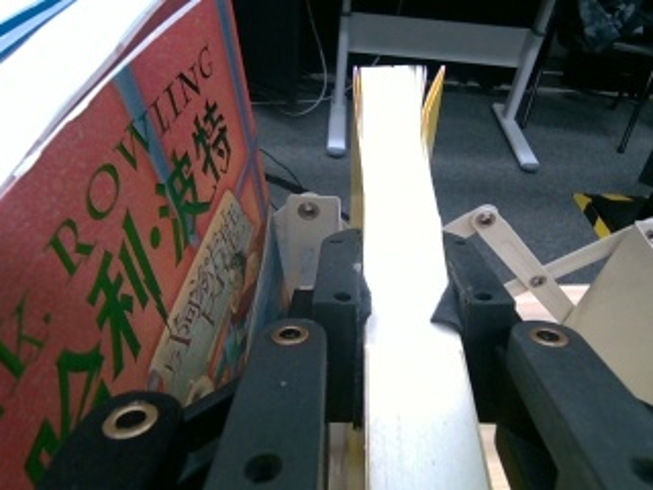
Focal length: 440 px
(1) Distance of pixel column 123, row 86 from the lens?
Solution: roughly 87 mm
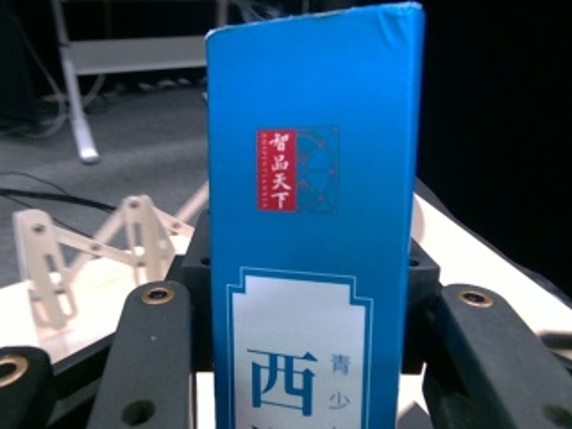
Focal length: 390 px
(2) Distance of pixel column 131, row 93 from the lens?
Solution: roughly 2145 mm
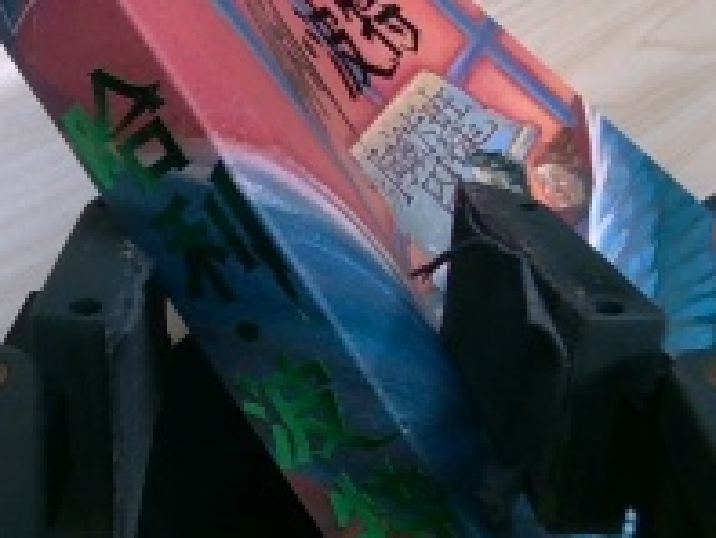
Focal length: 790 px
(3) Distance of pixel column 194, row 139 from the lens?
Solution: roughly 80 mm
